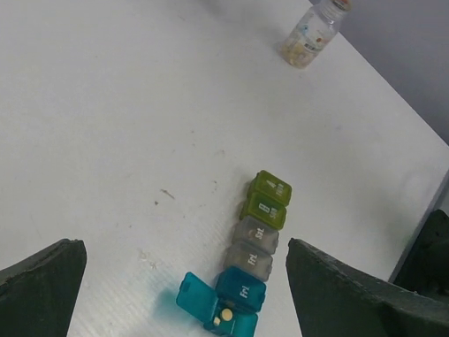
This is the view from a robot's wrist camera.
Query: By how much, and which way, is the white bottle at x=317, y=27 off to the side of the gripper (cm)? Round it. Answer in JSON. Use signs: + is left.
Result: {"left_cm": -17}
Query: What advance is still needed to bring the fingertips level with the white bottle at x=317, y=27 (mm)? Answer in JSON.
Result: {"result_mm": 391}
